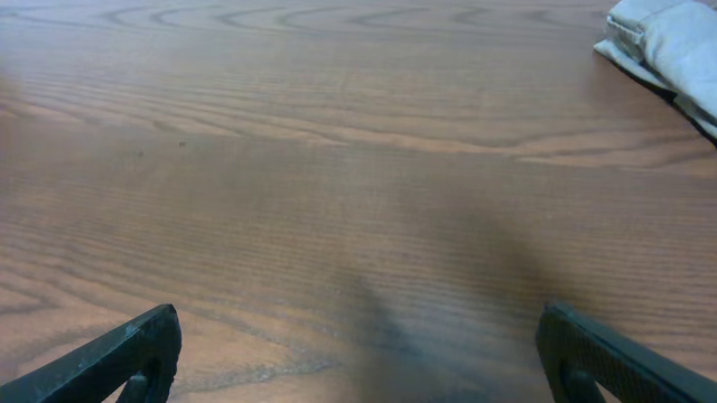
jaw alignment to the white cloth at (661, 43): 26.7 centimeters right, 6.5 centimeters up
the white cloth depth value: 31.6 centimeters
